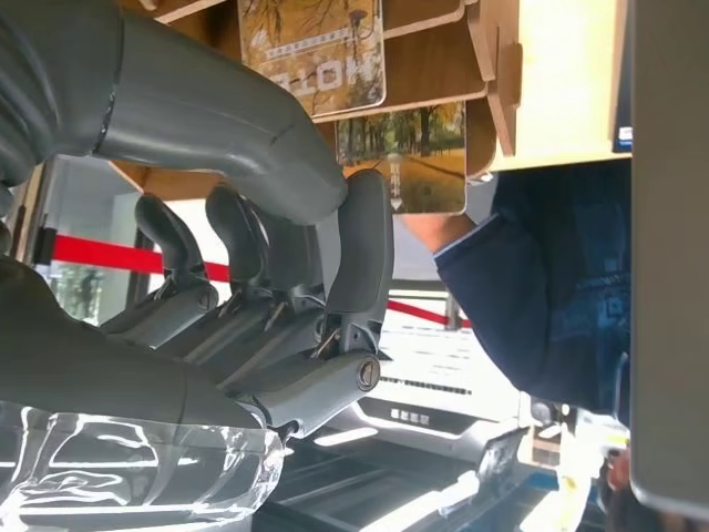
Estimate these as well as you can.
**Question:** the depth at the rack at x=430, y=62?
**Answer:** 15 cm

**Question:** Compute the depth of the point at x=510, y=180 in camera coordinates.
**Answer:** 61 cm

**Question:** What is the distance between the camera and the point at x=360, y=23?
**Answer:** 13 cm

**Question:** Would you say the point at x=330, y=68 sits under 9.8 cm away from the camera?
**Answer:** No

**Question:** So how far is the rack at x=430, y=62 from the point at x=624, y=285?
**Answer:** 49 cm

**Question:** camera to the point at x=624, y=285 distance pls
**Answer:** 54 cm

